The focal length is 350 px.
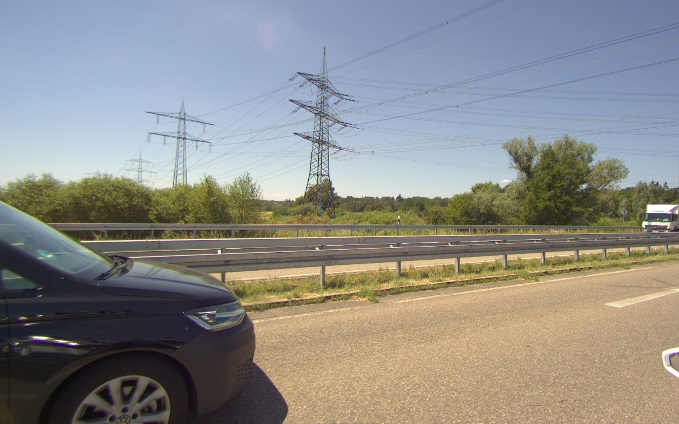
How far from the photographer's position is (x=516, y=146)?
57.6 m

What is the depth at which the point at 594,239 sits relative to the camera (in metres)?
12.3

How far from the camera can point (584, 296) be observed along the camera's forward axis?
670cm

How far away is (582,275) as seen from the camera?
9143mm

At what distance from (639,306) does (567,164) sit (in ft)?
181

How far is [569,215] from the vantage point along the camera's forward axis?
54.7 meters

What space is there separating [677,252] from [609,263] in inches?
271

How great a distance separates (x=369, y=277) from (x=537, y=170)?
56.0 metres

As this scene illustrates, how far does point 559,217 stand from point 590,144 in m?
17.5

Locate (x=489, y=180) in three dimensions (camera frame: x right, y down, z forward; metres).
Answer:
(30.23, -6.74, 71.60)

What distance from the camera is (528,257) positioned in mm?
12216

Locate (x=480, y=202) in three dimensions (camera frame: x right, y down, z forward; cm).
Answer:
(2172, -176, 5470)

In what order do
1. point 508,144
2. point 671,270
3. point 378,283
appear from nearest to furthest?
point 378,283 < point 671,270 < point 508,144

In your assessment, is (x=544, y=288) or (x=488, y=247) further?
(x=488, y=247)

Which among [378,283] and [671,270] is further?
[671,270]

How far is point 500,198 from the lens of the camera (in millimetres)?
53008

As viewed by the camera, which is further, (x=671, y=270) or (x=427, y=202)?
(x=427, y=202)

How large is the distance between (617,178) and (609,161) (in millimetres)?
2814

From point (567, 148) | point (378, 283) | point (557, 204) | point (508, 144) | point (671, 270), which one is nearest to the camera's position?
point (378, 283)

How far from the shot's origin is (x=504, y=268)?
913 cm

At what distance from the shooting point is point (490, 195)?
187 feet

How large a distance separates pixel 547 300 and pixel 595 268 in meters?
5.69

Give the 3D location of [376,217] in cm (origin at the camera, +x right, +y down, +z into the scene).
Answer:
(480, 33, 4894)
